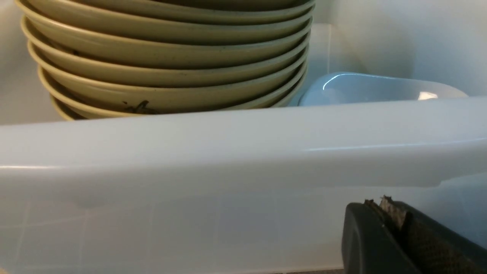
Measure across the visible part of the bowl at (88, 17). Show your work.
Actual size ≈ 15.3 cm
Edges: (55, 19), (302, 28)
Size in the image = √((302 − 55)² + (28 − 19)²) = 247 px
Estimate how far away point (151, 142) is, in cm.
13.0
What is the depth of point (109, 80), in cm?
20.9
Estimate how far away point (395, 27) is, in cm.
39.3
